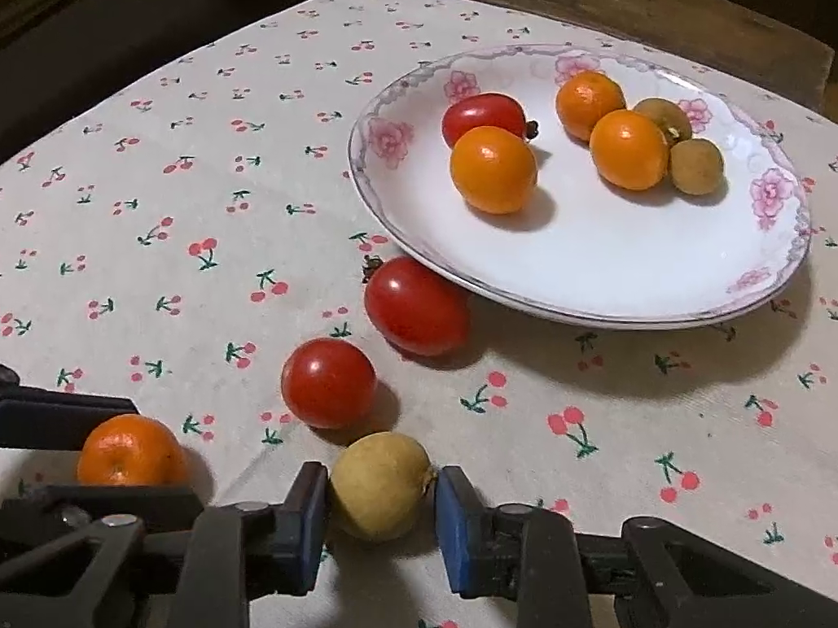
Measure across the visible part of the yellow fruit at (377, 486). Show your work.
Real span ≈ 2.7 cm
Edge pixels: (360, 539), (395, 432)
Span in pixels = √((395 - 360)² + (539 - 432)²) = 113 px
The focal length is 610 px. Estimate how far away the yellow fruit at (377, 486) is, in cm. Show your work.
Depth = focal length × real span / span in pixels = 610 × 2.7 / 113 = 14.6 cm
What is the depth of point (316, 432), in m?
0.192
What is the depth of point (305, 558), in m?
0.100
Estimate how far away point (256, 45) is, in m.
0.369
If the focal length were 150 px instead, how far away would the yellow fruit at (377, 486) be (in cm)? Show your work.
Depth = focal length × real span / span in pixels = 150 × 2.7 / 113 = 3.6 cm
